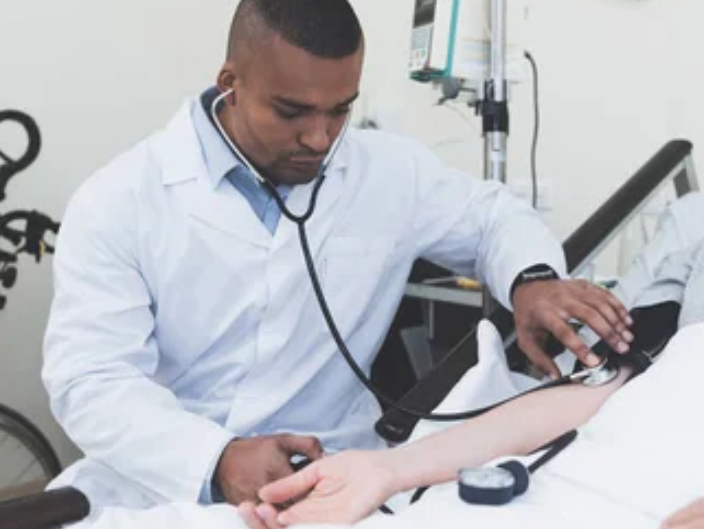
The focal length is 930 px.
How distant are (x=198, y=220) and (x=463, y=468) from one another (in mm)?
611

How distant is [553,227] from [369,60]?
3.16ft

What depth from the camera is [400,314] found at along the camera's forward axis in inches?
87.5

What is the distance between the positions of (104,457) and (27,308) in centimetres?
163

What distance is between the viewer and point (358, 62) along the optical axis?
52.9 inches

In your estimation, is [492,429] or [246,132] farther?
[246,132]

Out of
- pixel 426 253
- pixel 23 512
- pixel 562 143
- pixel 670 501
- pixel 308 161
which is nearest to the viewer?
pixel 670 501

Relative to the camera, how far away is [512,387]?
4.29 feet

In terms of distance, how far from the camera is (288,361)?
1477 millimetres

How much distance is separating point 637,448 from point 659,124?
5.16 ft

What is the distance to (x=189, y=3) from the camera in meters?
3.07

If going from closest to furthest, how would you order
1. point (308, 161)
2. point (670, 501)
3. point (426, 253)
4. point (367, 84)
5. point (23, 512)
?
point (670, 501), point (23, 512), point (308, 161), point (426, 253), point (367, 84)

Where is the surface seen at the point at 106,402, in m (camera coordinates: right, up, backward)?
(-0.33, -0.19, -1.27)

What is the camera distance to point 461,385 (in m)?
1.25

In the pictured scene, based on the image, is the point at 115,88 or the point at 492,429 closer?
the point at 492,429

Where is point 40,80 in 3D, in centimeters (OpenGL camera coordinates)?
(-91, 54, -274)

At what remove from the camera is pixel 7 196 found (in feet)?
8.91

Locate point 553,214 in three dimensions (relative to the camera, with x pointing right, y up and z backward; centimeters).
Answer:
(56, 14, -256)

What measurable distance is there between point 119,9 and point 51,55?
0.90 ft

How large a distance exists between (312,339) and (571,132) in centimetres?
129

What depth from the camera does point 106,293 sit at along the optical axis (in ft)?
4.50

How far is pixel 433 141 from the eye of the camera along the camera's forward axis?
9.58 ft

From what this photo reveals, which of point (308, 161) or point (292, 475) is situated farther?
point (308, 161)
